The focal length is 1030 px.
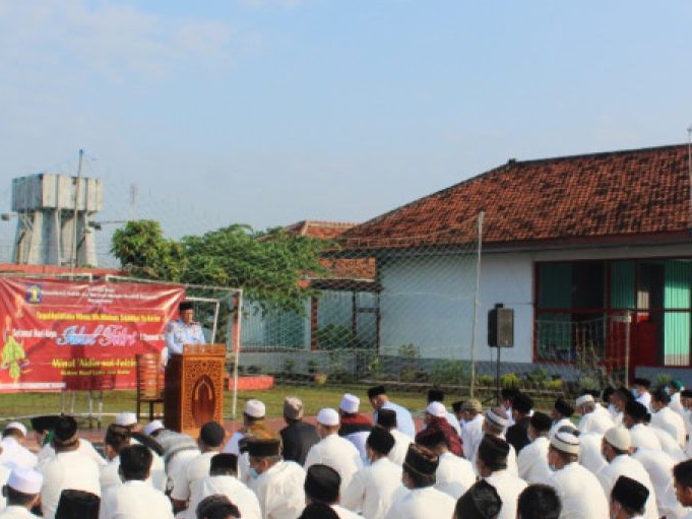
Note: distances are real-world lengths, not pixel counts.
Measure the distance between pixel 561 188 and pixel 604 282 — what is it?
321 centimetres

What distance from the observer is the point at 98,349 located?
1310 centimetres

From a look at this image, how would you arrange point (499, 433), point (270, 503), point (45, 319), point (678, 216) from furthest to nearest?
1. point (678, 216)
2. point (45, 319)
3. point (499, 433)
4. point (270, 503)

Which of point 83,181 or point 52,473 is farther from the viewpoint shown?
point 83,181

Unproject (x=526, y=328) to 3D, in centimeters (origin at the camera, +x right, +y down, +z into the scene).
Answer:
(407, 155, 2290)

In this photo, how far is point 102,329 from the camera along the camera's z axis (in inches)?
517

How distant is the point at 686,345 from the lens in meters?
22.4

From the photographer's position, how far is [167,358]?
13087 millimetres

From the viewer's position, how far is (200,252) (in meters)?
25.1

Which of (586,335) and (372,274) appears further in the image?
(372,274)

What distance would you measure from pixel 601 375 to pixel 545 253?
3700 millimetres

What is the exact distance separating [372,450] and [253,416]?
199 cm

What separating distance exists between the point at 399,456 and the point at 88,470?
2516mm

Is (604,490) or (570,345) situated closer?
(604,490)

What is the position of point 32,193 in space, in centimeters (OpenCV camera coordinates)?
(-741, -155, 2520)

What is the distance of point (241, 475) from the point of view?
8.05m

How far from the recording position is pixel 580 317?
22391 millimetres

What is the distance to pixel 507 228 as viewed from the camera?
23.6 metres

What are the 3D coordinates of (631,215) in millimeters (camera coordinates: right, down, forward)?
(6113, -944, 21693)

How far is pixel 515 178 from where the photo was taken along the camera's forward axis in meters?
26.5

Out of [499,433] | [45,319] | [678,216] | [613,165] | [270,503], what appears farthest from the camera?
[613,165]

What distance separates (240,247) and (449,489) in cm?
1844

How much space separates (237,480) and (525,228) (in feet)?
58.4
